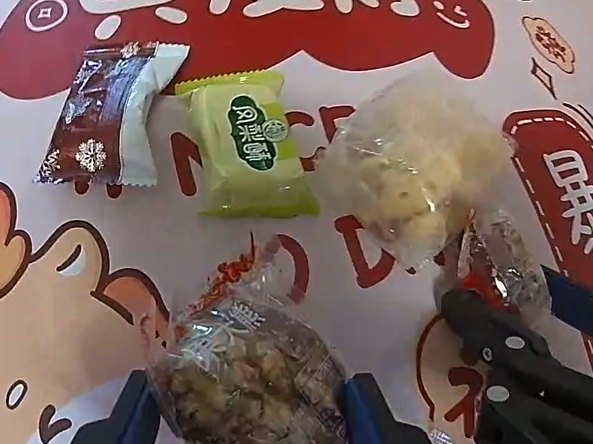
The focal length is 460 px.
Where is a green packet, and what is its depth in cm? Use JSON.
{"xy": [254, 174], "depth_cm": 17.5}
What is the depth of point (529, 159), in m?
0.219
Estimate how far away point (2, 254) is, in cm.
17.2
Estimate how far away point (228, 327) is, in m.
0.108
